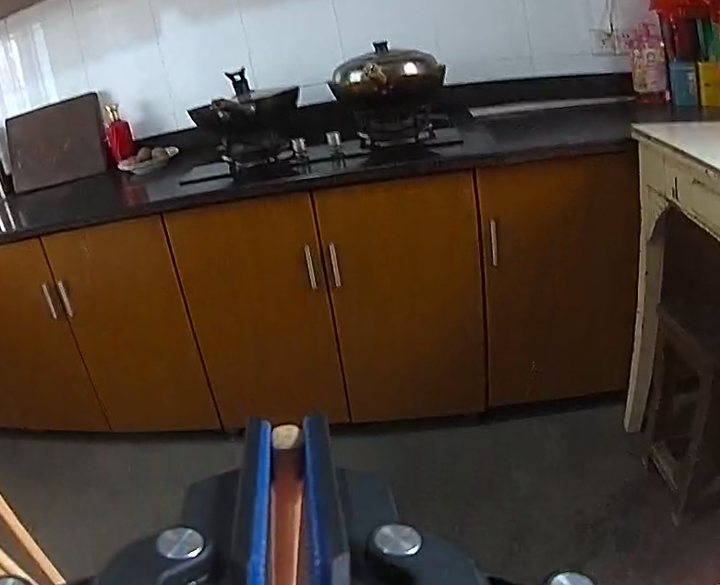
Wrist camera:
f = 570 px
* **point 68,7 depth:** 1.59m
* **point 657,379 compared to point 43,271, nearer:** point 657,379
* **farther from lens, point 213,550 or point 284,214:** point 284,214
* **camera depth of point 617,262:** 1.29m
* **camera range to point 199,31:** 1.62m
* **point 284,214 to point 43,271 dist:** 0.70m
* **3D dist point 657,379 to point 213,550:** 1.34m
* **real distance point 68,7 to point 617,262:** 1.88m
